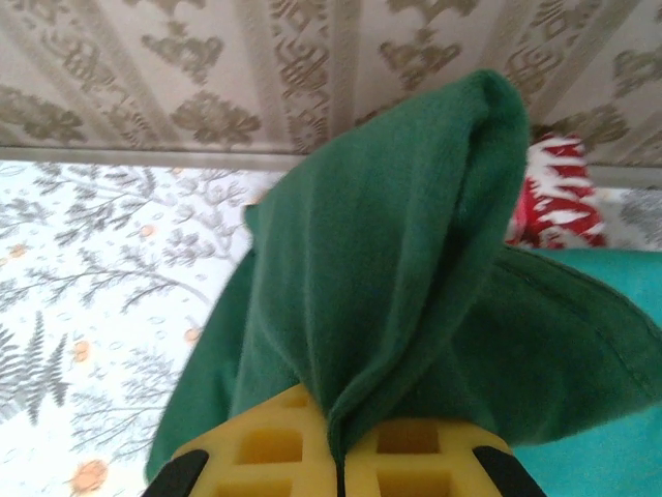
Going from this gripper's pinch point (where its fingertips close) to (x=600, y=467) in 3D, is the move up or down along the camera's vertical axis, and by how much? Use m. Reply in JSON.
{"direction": "down", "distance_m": 0.082}

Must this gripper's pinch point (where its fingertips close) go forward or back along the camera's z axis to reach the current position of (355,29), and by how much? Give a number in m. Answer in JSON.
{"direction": "forward", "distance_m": 0.131}

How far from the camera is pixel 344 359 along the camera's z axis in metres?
0.08

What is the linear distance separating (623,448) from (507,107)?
0.23m

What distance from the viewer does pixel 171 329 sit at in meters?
0.29

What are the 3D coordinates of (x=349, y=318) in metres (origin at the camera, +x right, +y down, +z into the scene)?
(0.003, 0.014, 0.080)

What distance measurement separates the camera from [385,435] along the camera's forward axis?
0.230 feet

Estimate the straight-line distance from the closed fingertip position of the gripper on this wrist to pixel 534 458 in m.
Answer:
0.17

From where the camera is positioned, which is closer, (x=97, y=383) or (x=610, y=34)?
(x=610, y=34)

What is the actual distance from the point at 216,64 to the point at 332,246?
21.6 centimetres

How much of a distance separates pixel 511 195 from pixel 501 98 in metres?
0.02

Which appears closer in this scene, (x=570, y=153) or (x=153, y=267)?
(x=570, y=153)

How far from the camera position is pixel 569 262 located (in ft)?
0.80

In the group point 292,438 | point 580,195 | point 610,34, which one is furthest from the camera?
point 580,195

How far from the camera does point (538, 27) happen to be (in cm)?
21.8

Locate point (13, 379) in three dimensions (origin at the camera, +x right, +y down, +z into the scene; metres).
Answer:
(-0.221, 0.091, 0.276)

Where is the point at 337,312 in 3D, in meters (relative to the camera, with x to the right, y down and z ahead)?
(0.001, 0.013, 0.081)

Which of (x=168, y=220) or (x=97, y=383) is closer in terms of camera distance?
(x=97, y=383)

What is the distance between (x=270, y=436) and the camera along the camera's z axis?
0.07 m

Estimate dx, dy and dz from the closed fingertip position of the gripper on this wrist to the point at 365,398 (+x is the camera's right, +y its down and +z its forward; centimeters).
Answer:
(0.4, -0.9, -2.1)

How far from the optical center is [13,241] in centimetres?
30.5

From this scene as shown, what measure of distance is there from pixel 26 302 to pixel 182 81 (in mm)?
197

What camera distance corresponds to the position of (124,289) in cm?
29.5

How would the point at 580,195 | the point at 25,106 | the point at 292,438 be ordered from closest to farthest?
the point at 292,438
the point at 580,195
the point at 25,106

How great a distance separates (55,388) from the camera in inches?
10.80

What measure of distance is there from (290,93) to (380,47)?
0.233 feet

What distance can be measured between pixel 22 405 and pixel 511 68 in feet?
1.28
